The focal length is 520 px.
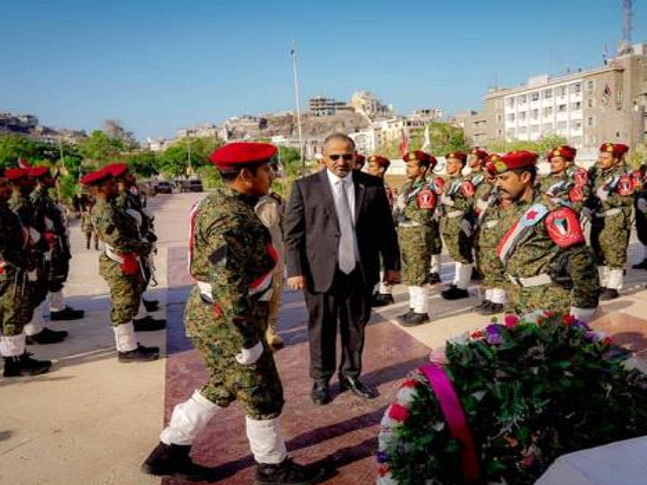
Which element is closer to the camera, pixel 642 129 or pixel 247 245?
pixel 247 245

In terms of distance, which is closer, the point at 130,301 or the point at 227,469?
the point at 227,469

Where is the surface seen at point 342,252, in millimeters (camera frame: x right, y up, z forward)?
(158, -83, 4169)

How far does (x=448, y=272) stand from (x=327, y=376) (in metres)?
5.40

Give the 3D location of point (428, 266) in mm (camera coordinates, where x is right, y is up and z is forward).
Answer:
(1254, -289, 6136)

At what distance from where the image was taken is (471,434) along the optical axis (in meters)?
2.25

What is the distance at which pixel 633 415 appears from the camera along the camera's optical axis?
2404 millimetres

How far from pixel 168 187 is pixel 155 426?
4871 centimetres

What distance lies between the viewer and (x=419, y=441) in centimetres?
222

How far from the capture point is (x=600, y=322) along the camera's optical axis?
5747mm

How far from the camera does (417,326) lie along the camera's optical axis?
20.0ft

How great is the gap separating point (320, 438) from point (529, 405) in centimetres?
186

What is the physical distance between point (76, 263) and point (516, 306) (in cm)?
1058

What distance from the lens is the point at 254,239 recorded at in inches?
117

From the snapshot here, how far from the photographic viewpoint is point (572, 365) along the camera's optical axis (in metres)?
2.38

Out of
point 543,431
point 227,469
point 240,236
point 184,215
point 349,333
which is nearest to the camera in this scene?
point 543,431

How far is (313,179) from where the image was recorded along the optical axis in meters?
4.29

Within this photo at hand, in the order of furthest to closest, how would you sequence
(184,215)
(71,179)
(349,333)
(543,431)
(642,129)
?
(642,129) → (71,179) → (184,215) → (349,333) → (543,431)

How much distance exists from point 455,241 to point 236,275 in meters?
4.93

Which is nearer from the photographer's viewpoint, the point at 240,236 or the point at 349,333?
the point at 240,236

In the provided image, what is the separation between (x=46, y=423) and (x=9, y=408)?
561 millimetres

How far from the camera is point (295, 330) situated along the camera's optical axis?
634 cm

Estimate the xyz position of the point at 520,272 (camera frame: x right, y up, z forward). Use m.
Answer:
(1.36, -0.21, 3.51)
